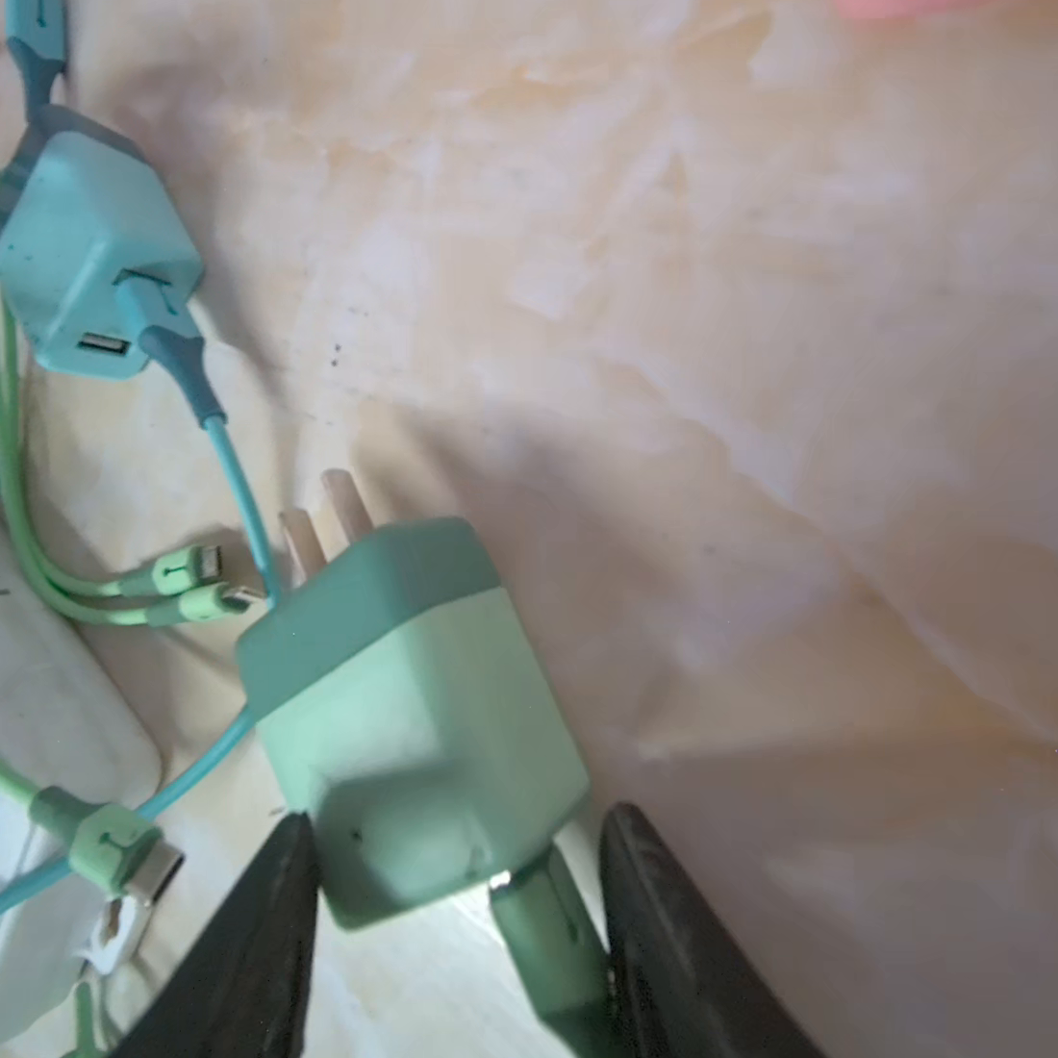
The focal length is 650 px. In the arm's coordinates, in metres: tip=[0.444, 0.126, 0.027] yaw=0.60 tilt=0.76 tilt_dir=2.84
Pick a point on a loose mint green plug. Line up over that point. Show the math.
Loose mint green plug: at (411, 715)
Where the gripper would land: (465, 849)
Offset right in the image ≈ 0.000 m
Offset up in the image ≈ 0.022 m
Image right, in the arm's axes = (cos(yaw), sin(yaw)) = (cos(0.60), sin(0.60)) = (0.825, 0.565)
Image up, in the arm's axes = (-sin(yaw), cos(yaw)) = (-0.565, 0.825)
Move = offset right · image right + offset up · image up = 0.000 · (0.825, 0.565) + 0.022 · (-0.565, 0.825) = (-0.012, 0.018) m
New position = tip + move = (0.444, 0.126) + (-0.012, 0.018) = (0.432, 0.144) m
Distance to move = √((-0.012)² + 0.018²) = 0.022 m
Lined up already (within 0.02 m)? 0.022 ≥ 0.02, so no
